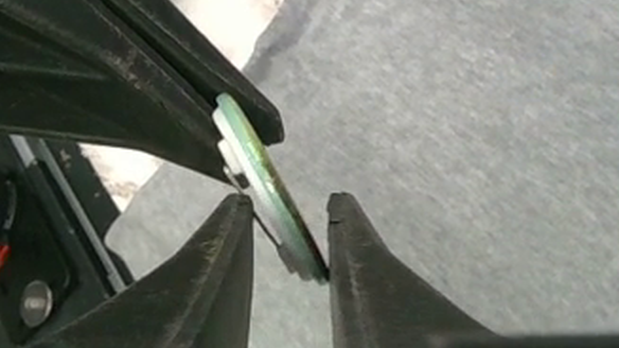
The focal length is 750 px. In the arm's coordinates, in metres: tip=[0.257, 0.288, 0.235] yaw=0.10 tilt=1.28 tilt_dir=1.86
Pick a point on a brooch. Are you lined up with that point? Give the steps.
Brooch: pixel (269, 182)
Where the gripper would land if lowered straight down: (288, 211)
Gap right in the picture ≈ 0.001 m
Gap up in the picture ≈ 0.004 m
Picture right, in the arm's axes = (cos(yaw), sin(yaw)) = (cos(0.10), sin(0.10)) = (0.995, 0.100)
Picture up, in the arm's axes = (-sin(yaw), cos(yaw)) = (-0.100, 0.995)
Move = gap right * picture right + gap up * picture up = 0.001 * (0.995, 0.100) + 0.004 * (-0.100, 0.995) = (0.001, 0.004) m
New position = tip + move = (0.257, 0.288) + (0.001, 0.004) = (0.258, 0.292) m
Length of the move = sqrt(0.001^2 + 0.004^2) = 0.004 m
Lined up (within 0.02 m)? 0.004 < 0.02, so yes
